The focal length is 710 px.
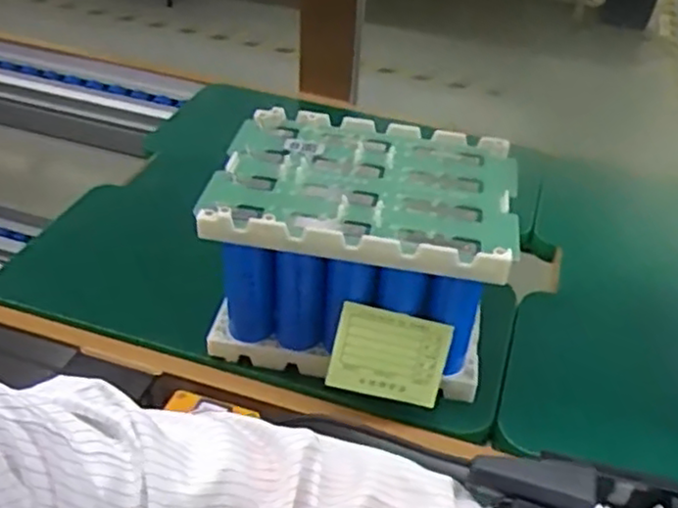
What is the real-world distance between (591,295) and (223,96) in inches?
23.41

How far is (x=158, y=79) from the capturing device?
1121 mm

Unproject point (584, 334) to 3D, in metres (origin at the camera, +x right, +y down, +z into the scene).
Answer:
(0.254, 0.083, 0.728)

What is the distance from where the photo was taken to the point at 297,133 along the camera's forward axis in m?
0.664

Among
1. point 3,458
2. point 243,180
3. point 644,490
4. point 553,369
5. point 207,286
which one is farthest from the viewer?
point 207,286

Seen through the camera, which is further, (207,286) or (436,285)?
(207,286)

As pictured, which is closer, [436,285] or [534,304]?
[436,285]

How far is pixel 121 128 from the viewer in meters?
1.094

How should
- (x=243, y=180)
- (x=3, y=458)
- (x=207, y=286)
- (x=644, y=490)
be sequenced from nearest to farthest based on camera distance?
(x=3, y=458), (x=644, y=490), (x=243, y=180), (x=207, y=286)

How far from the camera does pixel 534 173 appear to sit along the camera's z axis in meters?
0.820

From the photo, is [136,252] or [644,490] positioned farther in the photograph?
[136,252]

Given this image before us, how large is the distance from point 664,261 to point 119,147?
2.670 feet

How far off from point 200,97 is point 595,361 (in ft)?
2.197

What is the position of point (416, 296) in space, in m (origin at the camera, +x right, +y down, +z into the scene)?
(0.061, 0.033, 0.556)

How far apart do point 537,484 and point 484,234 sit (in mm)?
210

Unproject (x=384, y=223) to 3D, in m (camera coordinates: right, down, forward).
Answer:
(0.036, -0.024, 0.552)

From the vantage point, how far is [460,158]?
64.8 cm

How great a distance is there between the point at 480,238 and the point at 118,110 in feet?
2.416

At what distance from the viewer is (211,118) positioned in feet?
3.396

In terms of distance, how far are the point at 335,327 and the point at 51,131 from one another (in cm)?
80.7

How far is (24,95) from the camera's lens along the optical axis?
1.160m

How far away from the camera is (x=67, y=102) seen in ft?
3.725

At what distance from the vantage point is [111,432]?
31.7 centimetres
